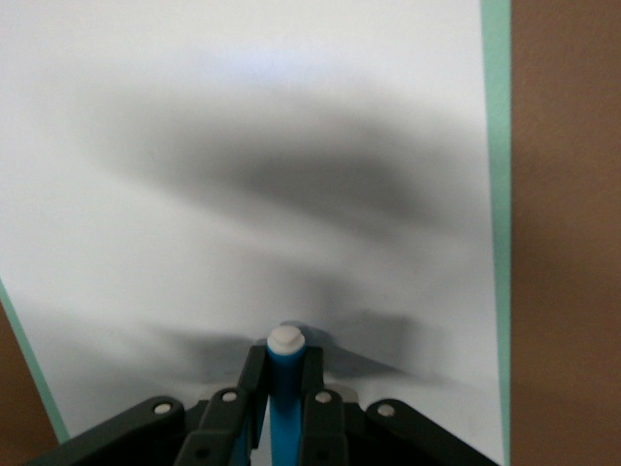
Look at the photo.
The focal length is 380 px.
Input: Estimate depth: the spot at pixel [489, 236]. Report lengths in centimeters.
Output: 14.4 cm
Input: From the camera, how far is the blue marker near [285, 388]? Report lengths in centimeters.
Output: 14.9 cm
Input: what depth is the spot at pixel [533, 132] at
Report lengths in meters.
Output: 0.133 m
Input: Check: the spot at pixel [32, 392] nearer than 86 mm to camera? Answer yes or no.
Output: no
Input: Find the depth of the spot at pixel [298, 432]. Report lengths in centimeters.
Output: 15.4 cm
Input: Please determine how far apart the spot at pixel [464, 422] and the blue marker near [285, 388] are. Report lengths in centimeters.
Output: 8.5 cm
